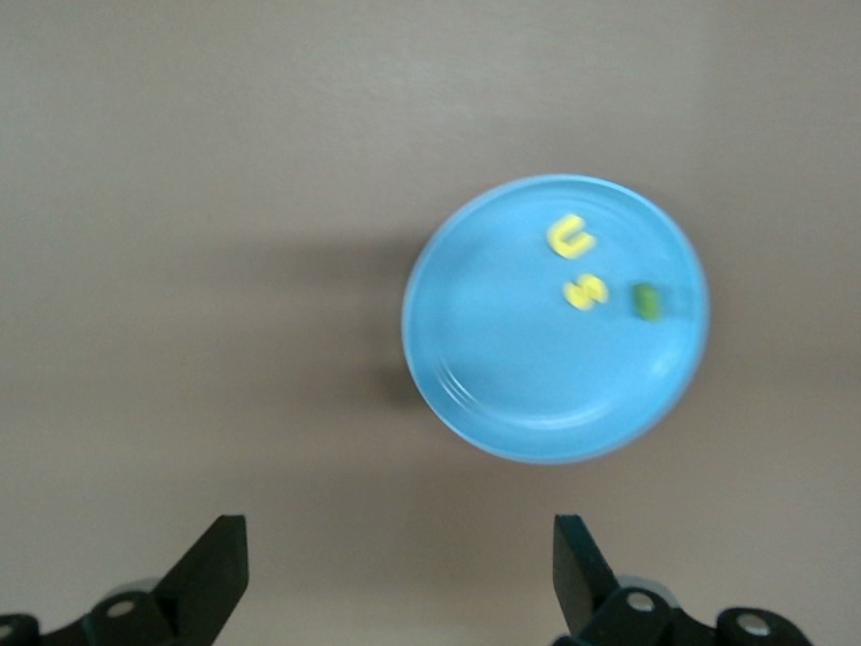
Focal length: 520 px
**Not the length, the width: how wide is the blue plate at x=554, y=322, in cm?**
Approximately 19.8 centimetres.

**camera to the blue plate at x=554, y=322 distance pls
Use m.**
Approximately 0.354 metres.

